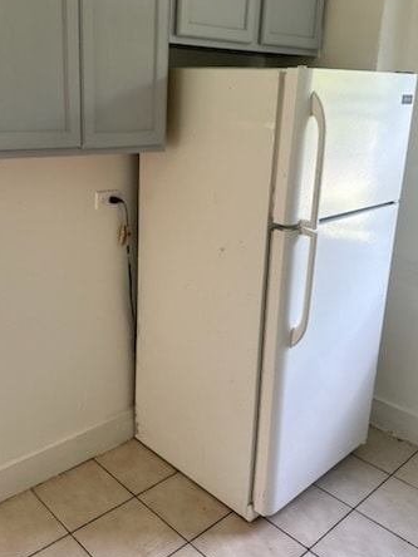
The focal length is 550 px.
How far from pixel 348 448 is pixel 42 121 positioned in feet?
5.93

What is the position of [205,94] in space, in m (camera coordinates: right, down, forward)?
(-0.01, -0.62, 1.83)

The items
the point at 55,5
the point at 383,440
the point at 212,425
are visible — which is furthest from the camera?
the point at 383,440

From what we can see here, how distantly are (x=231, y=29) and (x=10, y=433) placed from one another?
5.68ft

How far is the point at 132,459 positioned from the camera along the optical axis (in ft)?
7.96

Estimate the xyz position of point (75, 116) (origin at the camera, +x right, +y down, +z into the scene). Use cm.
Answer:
(-40, -48, 159)

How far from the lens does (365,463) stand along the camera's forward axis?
98.9 inches

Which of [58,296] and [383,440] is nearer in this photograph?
[58,296]

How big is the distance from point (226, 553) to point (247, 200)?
3.96 ft

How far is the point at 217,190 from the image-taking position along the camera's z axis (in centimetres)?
189

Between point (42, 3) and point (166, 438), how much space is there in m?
1.73

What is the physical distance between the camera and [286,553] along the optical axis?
2.01m

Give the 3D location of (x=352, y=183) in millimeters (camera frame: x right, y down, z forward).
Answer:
(492, -328, 1917)

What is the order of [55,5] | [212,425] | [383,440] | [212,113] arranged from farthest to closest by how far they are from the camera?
[383,440] → [212,425] → [212,113] → [55,5]

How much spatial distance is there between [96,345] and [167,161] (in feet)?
2.72

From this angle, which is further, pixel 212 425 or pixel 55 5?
pixel 212 425

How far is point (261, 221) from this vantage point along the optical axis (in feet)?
5.84

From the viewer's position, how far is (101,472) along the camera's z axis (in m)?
2.34

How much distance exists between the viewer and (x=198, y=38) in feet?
6.18

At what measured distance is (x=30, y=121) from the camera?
1.50m

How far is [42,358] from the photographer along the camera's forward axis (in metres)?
2.13

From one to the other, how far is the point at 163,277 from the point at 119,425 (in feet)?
2.46

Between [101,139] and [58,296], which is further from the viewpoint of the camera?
[58,296]
